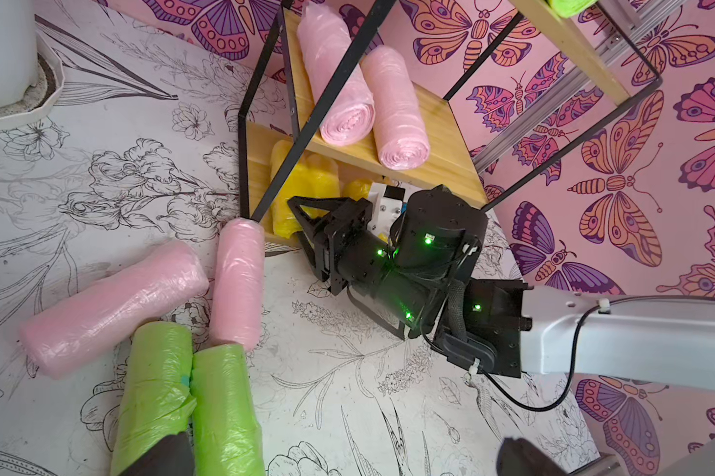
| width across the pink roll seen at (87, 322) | 52 mm |
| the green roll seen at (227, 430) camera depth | 281 mm |
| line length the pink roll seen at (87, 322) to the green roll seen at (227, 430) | 140 mm |
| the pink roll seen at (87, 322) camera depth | 265 mm |
